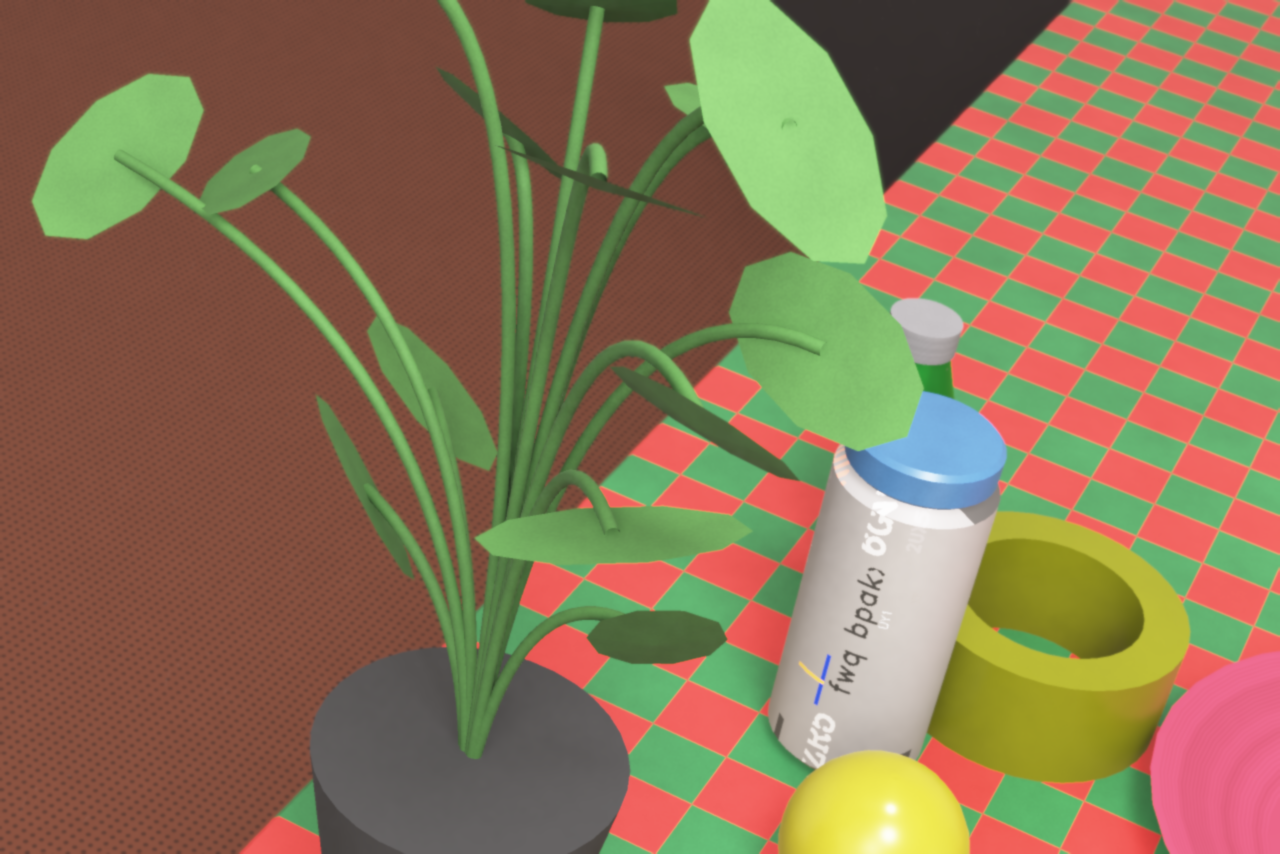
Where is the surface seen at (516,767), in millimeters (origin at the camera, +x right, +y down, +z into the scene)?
(-39, 107, 714)

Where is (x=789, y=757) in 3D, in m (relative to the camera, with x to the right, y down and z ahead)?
(0.058, 0.127, 0.877)

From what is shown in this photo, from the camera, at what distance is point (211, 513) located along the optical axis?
7.106ft

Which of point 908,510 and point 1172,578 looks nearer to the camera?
point 908,510

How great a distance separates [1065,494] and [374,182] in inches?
70.81

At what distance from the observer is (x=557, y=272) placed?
0.58m

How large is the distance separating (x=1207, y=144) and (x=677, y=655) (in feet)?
2.85

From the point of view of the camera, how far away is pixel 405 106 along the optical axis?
2932 millimetres

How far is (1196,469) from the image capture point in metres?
1.10

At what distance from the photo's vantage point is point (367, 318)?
2.50 metres

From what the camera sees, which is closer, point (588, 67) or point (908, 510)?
point (588, 67)

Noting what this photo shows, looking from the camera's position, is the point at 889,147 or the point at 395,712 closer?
the point at 395,712

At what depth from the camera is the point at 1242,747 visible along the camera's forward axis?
0.91 metres

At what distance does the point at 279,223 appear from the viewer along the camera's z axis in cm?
263.4

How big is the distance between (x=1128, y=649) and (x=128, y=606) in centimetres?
131.8

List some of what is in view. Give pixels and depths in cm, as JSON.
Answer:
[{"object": "jar", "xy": [887, 586], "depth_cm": 81.4}]

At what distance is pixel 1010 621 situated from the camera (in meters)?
0.97

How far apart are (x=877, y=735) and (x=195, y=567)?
4.395 ft
